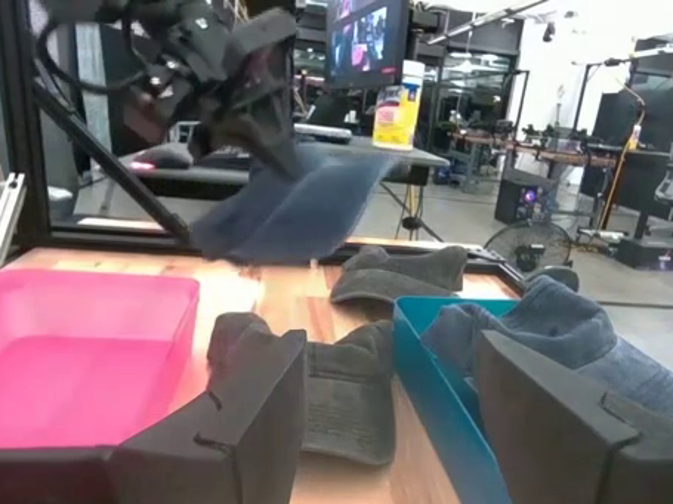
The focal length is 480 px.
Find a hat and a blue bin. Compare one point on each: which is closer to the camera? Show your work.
Hat: at (382, 278), depth ≈ 61.8 cm
Blue bin: at (441, 393), depth ≈ 35.2 cm
Compare the depths: 35.2 < 61.8
Closer: blue bin
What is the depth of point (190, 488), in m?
0.044
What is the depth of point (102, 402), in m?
0.385
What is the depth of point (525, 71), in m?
5.139
